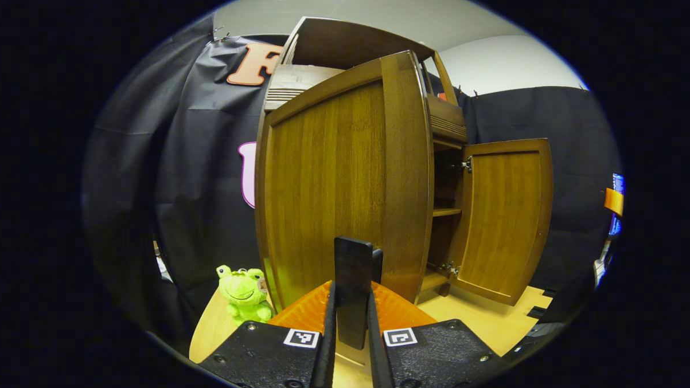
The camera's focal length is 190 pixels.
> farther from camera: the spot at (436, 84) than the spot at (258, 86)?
yes
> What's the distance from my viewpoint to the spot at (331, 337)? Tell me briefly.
It's roughly 2.3 inches from the lens.
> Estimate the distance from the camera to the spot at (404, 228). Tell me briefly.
I'd say 5.2 inches.
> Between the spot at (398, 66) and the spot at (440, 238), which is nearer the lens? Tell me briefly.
Should be the spot at (398, 66).
